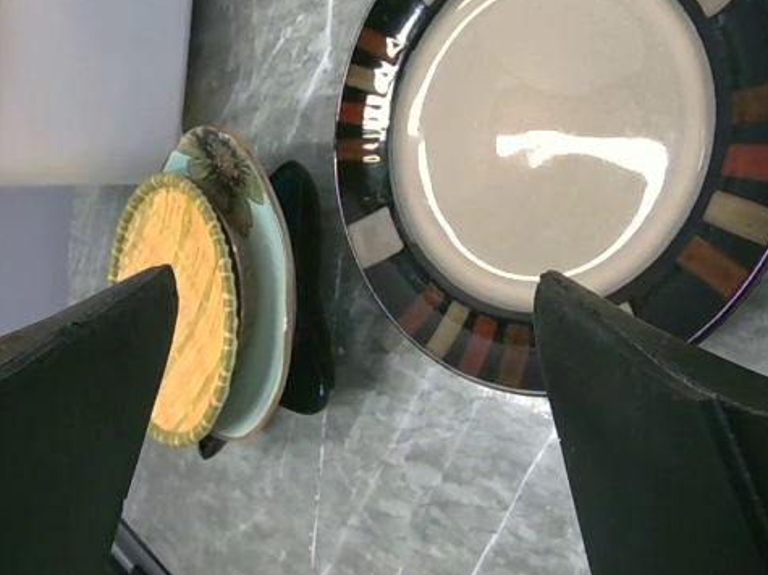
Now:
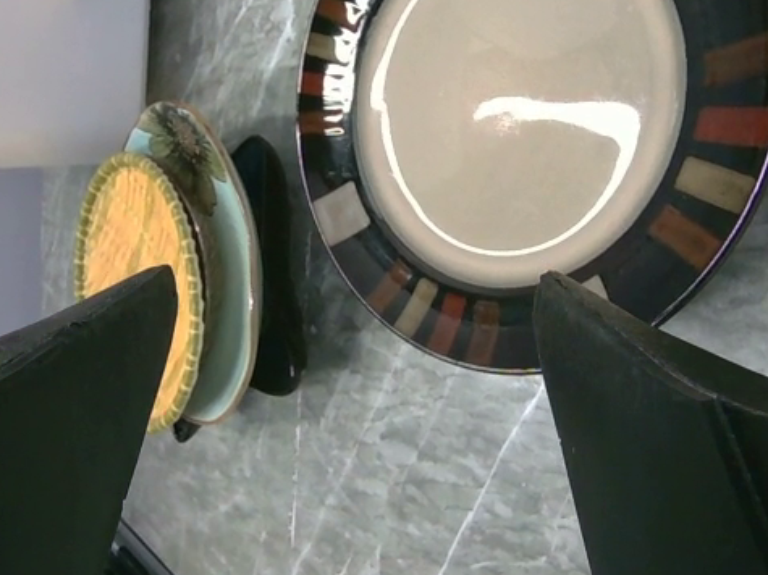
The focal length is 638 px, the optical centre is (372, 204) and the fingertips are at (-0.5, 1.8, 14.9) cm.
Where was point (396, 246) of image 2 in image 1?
[429, 270]
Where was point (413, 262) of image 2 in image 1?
[444, 286]
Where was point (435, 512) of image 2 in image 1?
[458, 535]
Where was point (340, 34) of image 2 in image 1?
[379, 67]
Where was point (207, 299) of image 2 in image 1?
[242, 317]
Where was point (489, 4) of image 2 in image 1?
[524, 42]
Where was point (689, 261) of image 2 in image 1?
[717, 289]
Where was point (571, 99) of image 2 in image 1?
[602, 134]
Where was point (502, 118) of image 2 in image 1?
[534, 151]
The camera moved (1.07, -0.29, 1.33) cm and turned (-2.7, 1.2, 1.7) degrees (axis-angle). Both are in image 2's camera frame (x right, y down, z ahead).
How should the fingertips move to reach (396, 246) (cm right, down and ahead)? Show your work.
Same point in image 1: (429, 270)
Lens distortion: small
Corrected for the turn = (429, 270) rotated by (2.7, -1.2, -1.7) degrees = (417, 238)
Shift in x = 417 - 396 = 21 px
Pixels from centre = 417 - 372 = 45 px
Depth = (focal length * move right - pixels from centre * move ahead) / shift = (638 * 1.07 - 45 * 1.33) / 21 = (682.66 - 59.85) / 21 = 622.81 / 21 = 29.7 cm
Right of the camera = (x - centre x) * depth / focal length = (396 - 372) * 29.7 / 638 = 1.1 cm
Down from the camera = (y - centre y) * depth / focal length = (246 - 204) * 29.7 / 638 = 2.0 cm
Offset = (right, down, depth) - fingertips = (1.1, 2.0, 29.7) - (-0.5, 1.8, 14.9) = (1.6, 0.2, 14.8) cm
Between the fingers? no
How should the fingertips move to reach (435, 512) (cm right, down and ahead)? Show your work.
Same point in image 1: (458, 535)
Lens distortion: small
Corrected for the turn = (458, 535) rotated by (2.7, -1.2, -1.7) degrees = (452, 494)
Shift in y = 494 - 512 = -18 px
Pixels from centre = 494 - 204 = 290 px
Depth = (focal length * move down - pixels from centre * move ahead) / shift = (638 * (-0.29) - 290 * 1.33) / (-18) = (-185.02 - 385.7) / (-18) = -570.72 / (-18) = 31.7 cm
Right of the camera ~ 3.2 cm
Down from the camera ~ 15.5 cm
Offset = (right, down, depth) - fingertips = (3.2, 15.5, 31.7) - (-0.5, 1.8, 14.9) = (3.7, 13.7, 16.8) cm
Between the fingers? no
